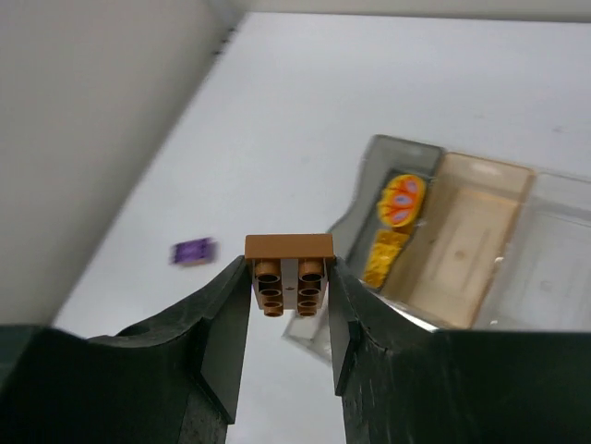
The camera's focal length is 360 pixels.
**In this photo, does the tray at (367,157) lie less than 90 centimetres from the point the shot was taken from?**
yep

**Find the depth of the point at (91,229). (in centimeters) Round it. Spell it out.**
sixty-six centimetres

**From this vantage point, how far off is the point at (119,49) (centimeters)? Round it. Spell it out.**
sixty-one centimetres

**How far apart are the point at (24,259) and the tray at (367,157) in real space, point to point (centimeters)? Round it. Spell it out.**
fifty-eight centimetres

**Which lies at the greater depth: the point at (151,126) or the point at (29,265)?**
the point at (151,126)

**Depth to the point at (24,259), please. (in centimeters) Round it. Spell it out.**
fifty-nine centimetres

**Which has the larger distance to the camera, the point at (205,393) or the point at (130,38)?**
the point at (130,38)

